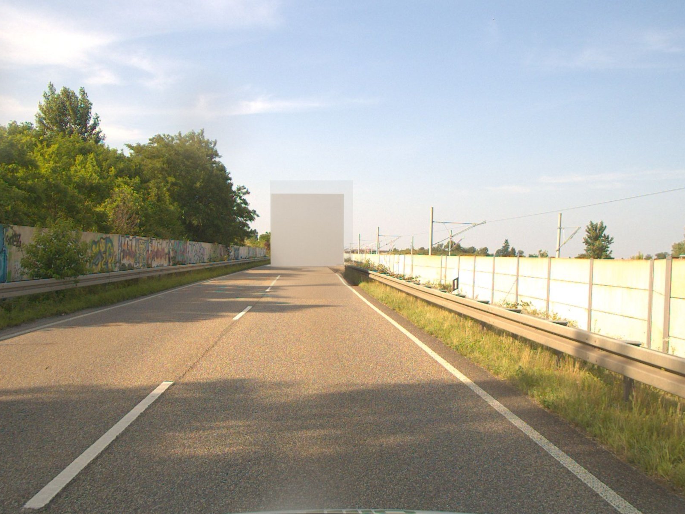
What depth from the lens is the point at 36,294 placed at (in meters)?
17.0

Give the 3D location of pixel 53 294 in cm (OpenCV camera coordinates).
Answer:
(-728, 90, 1722)

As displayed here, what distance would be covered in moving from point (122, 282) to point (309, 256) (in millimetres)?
9863

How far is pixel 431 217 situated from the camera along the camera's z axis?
6822 cm

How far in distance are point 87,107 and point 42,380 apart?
60649 millimetres

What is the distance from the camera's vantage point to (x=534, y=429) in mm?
6169

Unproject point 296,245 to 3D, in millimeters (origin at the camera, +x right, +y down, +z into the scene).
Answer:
(-2125, -517, 31744)

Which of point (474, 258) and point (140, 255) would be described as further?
point (474, 258)

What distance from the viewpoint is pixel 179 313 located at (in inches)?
677

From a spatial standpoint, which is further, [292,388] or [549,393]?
[292,388]

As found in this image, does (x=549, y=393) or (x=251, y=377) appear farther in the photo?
(x=251, y=377)

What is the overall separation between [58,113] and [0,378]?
193 feet

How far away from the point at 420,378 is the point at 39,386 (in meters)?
4.54

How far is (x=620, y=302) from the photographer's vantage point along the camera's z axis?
26.3 meters

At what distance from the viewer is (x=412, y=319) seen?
1637cm

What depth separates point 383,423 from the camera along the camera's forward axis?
629 cm

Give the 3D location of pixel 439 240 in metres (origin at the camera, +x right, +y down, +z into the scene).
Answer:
(9.55, -1.54, 68.43)

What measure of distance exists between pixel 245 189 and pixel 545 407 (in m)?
67.3

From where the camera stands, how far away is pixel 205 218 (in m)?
60.4

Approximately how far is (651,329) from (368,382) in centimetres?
1850

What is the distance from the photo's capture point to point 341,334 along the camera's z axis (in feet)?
43.5

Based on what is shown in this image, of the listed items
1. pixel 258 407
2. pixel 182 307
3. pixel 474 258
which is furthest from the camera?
pixel 474 258

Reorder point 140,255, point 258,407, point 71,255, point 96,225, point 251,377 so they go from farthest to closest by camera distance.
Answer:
point 140,255 → point 96,225 → point 71,255 → point 251,377 → point 258,407
